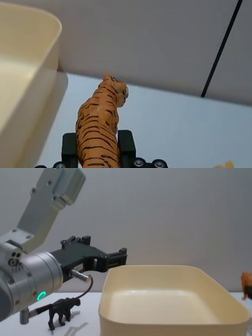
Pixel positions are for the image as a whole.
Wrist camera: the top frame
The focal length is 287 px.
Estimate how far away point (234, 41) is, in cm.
31.9
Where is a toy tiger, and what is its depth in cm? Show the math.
Position in the image: (99, 124)
Endpoints: (76, 136), (117, 138)
Size in pixels = √((117 − 76)² + (138 − 136)²) = 41 px
Actual size ≈ 2.3 cm
Depth = focal length × actual size / size in pixels = 287 × 2.3 / 41 = 16.1 cm
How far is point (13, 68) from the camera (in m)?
0.36
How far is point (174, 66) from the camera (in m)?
0.35
